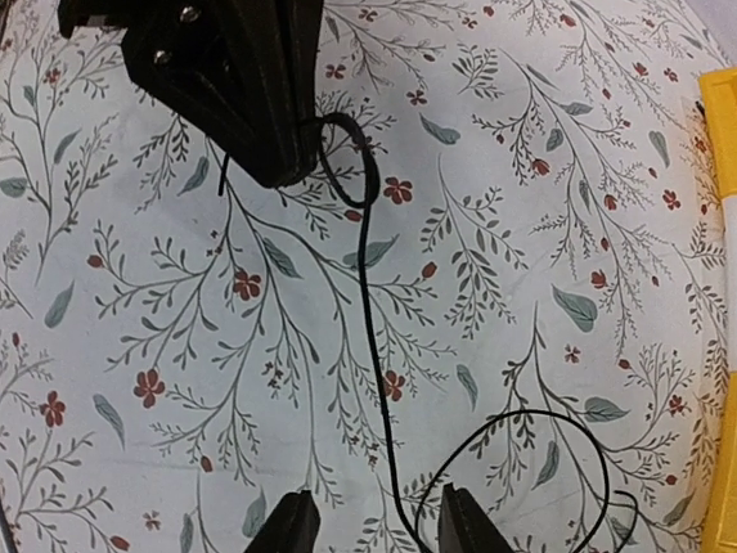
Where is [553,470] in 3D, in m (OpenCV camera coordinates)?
(0.099, 0.103, 0.203)

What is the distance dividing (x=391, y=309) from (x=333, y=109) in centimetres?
12.4

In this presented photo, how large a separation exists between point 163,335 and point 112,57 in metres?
0.209

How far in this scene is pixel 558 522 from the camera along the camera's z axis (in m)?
0.195

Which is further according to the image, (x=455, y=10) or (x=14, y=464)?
(x=455, y=10)

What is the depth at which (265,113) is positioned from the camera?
12.0 centimetres

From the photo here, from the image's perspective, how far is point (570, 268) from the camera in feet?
0.772

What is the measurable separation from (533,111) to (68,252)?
0.302 metres

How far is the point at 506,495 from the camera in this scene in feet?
0.651

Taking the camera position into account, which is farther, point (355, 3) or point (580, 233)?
point (355, 3)

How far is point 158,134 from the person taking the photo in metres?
0.236

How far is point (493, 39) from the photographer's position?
281 millimetres

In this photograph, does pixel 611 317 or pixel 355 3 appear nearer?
pixel 611 317

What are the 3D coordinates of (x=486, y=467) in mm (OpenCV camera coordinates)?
(60, 96, 202)

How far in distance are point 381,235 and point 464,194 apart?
55 millimetres

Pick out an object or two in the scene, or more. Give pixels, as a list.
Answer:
- cable (368,302)

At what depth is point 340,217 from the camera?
0.757 feet

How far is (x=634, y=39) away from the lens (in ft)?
1.003
